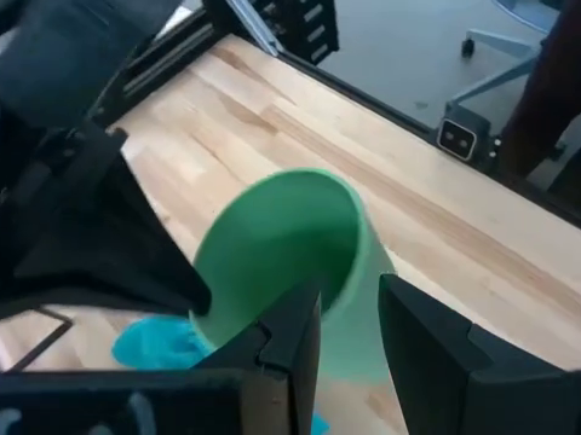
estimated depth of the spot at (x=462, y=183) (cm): 43.5
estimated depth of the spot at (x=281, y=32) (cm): 70.2
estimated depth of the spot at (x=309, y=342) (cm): 7.8
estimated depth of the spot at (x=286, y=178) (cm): 18.2
